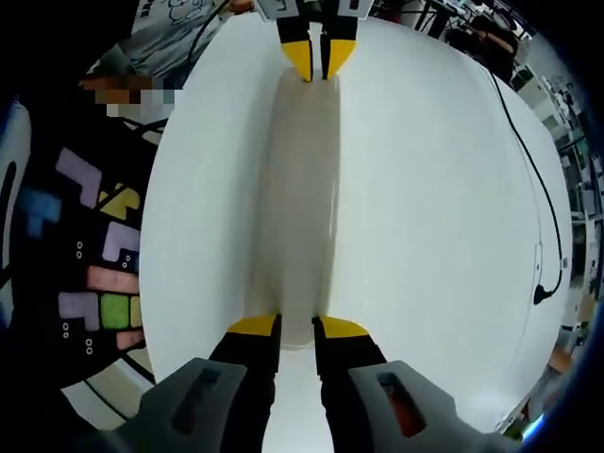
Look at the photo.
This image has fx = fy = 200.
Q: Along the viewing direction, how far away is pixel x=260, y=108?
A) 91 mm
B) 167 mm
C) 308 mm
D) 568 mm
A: B
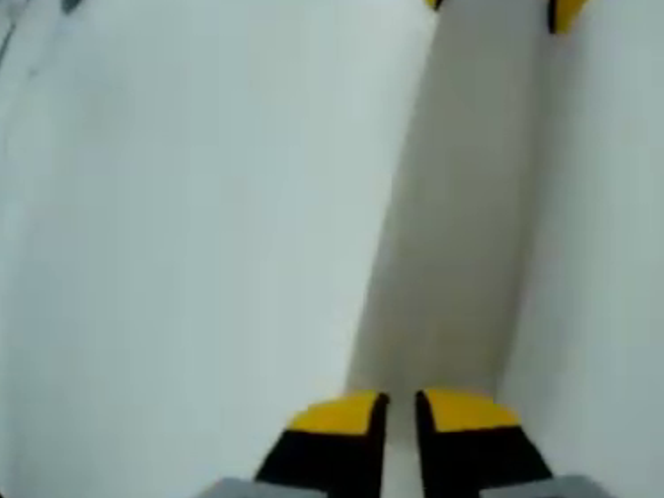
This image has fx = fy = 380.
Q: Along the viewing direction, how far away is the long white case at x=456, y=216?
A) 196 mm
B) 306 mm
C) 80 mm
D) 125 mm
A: D
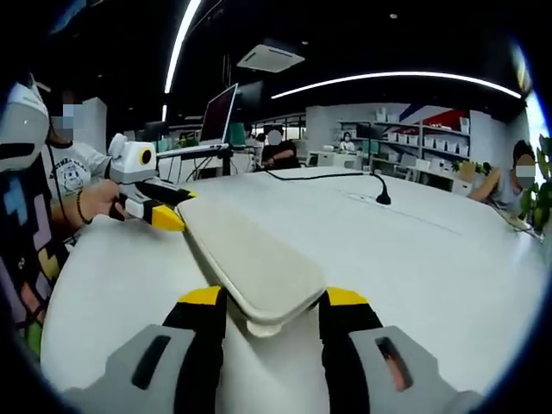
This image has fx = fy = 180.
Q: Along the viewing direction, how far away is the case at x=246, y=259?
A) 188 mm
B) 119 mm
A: B
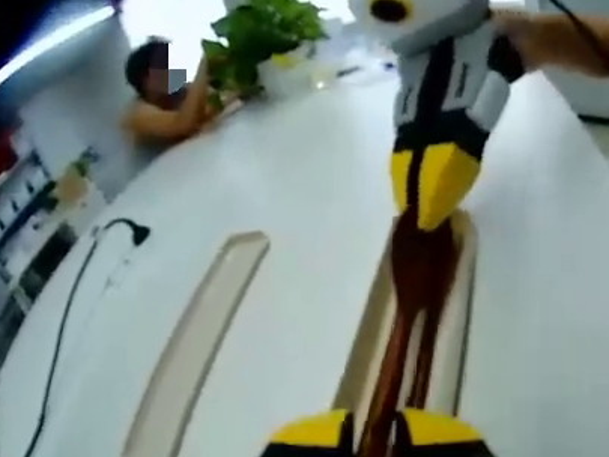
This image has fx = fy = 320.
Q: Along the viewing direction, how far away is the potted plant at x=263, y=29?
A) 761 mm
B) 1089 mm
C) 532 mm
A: A
